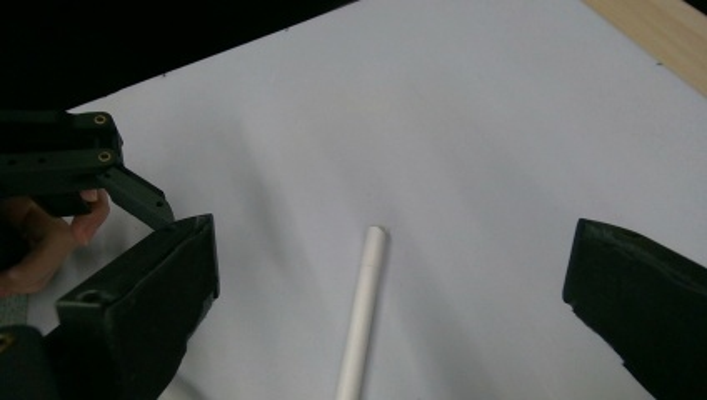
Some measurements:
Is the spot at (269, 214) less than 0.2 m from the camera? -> no
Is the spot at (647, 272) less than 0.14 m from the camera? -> yes
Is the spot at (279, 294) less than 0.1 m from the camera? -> no
